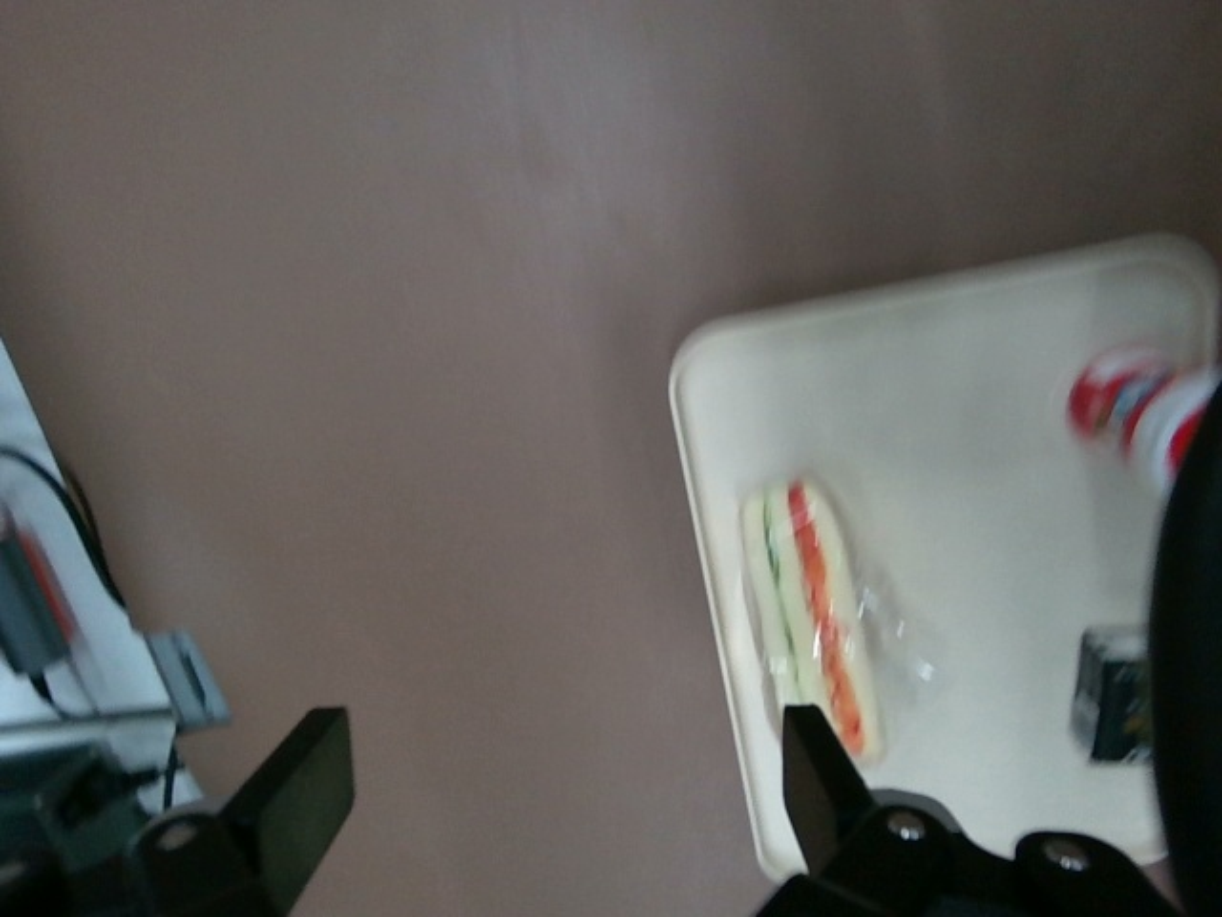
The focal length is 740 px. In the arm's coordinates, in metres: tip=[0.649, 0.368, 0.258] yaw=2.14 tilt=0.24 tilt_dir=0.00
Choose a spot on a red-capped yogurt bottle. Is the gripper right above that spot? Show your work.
Red-capped yogurt bottle: pixel (1138, 405)
Where the gripper would land: (664, 401)
Error right in the picture ≈ 0.214 m
Error up in the picture ≈ 0.014 m
Picture right, in the arm's axes = (cos(yaw), sin(yaw)) = (cos(2.14), sin(2.14)) = (-0.539, 0.842)
Picture up, in the arm's axes = (-sin(yaw), cos(yaw)) = (-0.842, -0.539)
Move = error right × picture right + error up × picture up = 0.214 × (-0.539, 0.842) + 0.014 × (-0.842, -0.539) = (-0.127, 0.173) m
Goal = tip + move = (0.649, 0.368) + (-0.127, 0.173) = (0.522, 0.541) m
Length of the move = √((-0.127)² + 0.173²) = 0.215 m
Lined up (within 0.02 m)? 0.215 ≥ 0.02, so no
